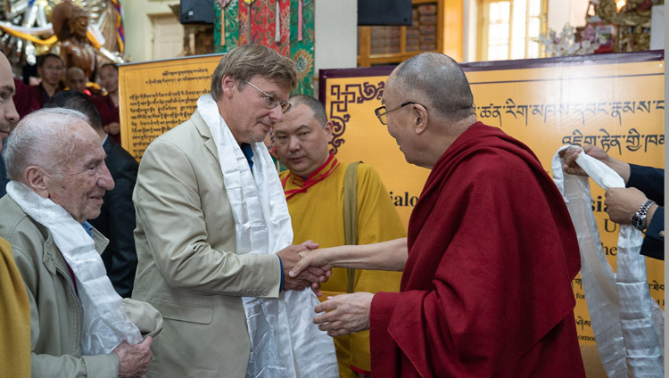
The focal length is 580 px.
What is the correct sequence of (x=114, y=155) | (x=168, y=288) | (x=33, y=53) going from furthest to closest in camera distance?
(x=33, y=53) > (x=114, y=155) > (x=168, y=288)

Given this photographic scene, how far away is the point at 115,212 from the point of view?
121 inches

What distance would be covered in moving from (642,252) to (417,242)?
1.01 meters

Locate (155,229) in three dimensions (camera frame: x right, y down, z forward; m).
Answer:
(-0.61, 0.14, 2.00)

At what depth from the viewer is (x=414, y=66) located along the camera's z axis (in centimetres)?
192

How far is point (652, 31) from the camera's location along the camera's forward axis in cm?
769

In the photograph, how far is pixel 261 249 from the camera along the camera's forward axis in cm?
231

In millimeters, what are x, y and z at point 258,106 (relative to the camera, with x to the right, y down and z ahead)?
(-303, -328, 2316)

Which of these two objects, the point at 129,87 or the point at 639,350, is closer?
the point at 639,350

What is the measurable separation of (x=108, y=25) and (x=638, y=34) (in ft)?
28.4

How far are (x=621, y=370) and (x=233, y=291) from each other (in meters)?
1.63

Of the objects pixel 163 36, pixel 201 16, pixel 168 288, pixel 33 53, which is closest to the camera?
pixel 168 288

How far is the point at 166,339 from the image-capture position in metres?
2.11

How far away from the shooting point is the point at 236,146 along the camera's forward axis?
2.31m

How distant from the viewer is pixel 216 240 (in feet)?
7.09

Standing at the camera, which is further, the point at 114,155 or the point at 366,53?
the point at 366,53

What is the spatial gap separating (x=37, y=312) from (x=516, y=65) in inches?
119

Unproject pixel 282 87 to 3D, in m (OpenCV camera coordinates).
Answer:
(-0.21, -0.41, 2.37)

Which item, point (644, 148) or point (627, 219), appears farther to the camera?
point (644, 148)

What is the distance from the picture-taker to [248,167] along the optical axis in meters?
2.33

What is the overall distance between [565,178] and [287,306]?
4.51 ft

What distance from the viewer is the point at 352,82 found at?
12.8ft

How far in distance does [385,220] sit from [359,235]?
158 mm
